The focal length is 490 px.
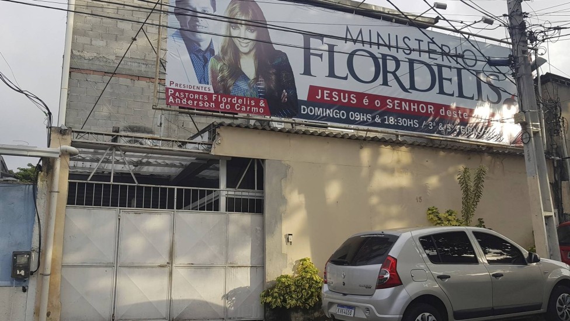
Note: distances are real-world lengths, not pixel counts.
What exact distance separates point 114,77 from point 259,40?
5.59m

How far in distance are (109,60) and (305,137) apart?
7.49m

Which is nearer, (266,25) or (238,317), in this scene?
(238,317)

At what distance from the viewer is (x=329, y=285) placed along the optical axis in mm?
7000

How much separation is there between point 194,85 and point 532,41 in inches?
280

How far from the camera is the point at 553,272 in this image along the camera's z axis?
7.28 metres

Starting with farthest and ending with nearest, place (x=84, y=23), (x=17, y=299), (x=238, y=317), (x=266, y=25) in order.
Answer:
(x=84, y=23)
(x=266, y=25)
(x=238, y=317)
(x=17, y=299)

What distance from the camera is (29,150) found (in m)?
7.95

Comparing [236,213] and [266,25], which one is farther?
[266,25]

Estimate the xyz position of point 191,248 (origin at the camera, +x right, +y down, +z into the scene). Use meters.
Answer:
(-1.74, 1.64, 9.12)

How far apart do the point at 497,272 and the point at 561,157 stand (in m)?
8.61

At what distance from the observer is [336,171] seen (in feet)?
34.3

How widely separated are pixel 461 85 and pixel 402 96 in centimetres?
214

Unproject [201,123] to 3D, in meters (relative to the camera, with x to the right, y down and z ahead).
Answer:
(-2.57, -1.14, 15.05)

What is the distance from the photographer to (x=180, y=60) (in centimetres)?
1030

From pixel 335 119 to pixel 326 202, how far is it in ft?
7.49

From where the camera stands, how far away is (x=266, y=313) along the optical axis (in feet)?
30.4

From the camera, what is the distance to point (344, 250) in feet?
23.1

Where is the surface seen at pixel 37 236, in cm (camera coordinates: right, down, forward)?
(-405, 123, 801)

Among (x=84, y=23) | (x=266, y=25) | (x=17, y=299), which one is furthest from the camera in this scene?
(x=84, y=23)

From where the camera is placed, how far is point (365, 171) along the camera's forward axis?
423 inches

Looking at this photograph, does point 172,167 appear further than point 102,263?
Yes

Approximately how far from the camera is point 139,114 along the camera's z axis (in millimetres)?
14609
